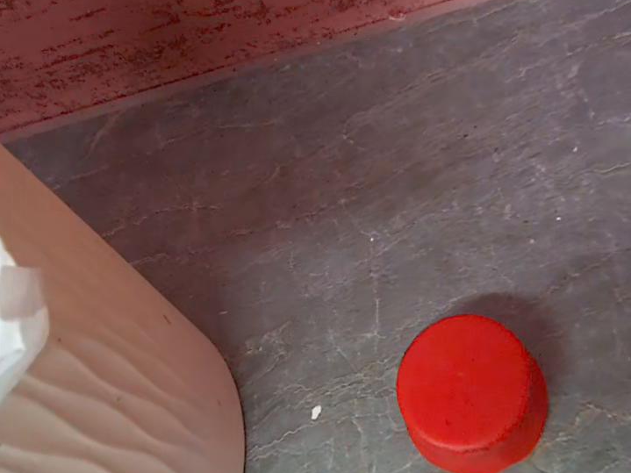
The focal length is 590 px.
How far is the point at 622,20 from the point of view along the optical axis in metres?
0.370

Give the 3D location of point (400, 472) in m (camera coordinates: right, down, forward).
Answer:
(0.044, 0.111, 0.286)

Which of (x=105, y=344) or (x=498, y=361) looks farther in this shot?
(x=498, y=361)

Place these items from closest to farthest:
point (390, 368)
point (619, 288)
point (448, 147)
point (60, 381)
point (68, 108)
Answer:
point (60, 381)
point (619, 288)
point (390, 368)
point (448, 147)
point (68, 108)

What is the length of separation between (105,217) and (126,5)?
163mm

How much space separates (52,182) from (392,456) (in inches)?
15.67

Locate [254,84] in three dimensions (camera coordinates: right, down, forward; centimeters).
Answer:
(-4.6, -11.2, 49.4)

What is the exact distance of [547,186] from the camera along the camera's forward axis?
33.3cm

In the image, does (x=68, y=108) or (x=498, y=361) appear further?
(x=68, y=108)

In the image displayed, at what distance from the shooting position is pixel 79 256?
247 mm

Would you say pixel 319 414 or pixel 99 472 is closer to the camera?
pixel 99 472

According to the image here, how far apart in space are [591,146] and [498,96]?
0.237 feet

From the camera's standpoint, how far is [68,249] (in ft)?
0.790

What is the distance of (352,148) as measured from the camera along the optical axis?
0.413 m

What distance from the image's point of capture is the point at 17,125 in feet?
2.061

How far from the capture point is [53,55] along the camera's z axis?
566 millimetres

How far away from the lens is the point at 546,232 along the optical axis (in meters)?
0.319

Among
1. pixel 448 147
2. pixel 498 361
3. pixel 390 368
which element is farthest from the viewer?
pixel 448 147

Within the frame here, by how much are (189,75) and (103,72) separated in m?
0.078

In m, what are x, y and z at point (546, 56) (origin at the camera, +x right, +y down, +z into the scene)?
(0.152, -0.108, 0.381)

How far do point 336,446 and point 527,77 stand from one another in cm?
24.7

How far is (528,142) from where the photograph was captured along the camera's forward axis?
353 millimetres

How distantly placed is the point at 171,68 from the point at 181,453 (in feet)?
1.252
